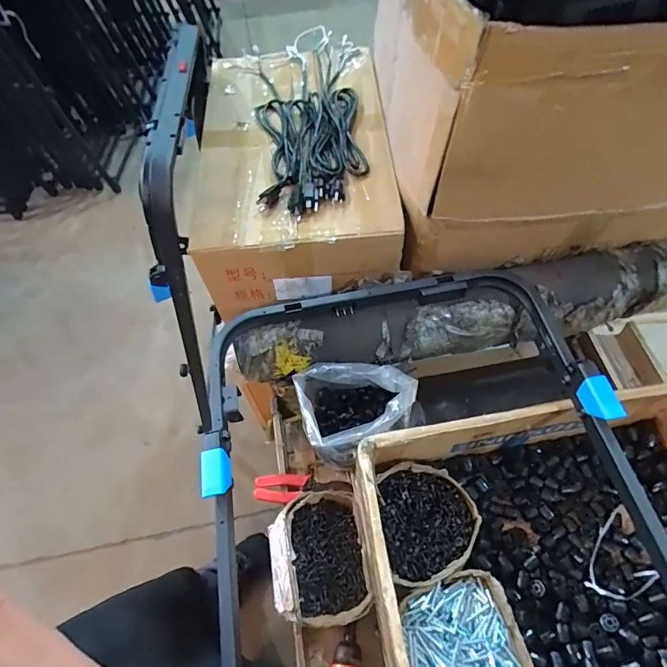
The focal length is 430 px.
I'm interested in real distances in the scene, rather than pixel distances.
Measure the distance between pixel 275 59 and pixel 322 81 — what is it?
5.36 inches

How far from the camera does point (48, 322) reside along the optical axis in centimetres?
180.6

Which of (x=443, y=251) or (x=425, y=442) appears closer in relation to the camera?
(x=425, y=442)

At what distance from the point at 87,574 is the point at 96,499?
34.0cm

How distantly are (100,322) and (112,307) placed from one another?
8.2cm

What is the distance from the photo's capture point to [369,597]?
638mm

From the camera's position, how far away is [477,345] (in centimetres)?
69.9

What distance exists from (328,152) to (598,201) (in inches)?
17.09

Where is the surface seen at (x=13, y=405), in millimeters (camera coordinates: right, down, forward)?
(-1192, 270, 1620)

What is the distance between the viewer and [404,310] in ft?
2.230

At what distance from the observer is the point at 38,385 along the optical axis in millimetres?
1661

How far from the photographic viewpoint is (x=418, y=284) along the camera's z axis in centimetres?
66.4

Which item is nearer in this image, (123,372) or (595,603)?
(595,603)

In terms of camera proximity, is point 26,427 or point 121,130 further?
point 121,130

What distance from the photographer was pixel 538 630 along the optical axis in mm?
592

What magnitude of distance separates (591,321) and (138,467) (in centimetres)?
151.9

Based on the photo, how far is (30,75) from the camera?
1.650 metres

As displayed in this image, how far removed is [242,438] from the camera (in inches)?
56.20

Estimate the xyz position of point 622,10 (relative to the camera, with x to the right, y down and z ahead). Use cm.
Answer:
(27.6, -30.9, 41.6)

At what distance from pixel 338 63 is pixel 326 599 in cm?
98.7

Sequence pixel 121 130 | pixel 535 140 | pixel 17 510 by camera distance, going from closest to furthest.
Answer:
pixel 535 140 < pixel 17 510 < pixel 121 130

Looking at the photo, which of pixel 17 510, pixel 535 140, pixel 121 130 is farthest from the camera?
pixel 121 130

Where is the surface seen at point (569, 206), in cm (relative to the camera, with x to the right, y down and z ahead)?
(34.5, -18.6, 63.4)
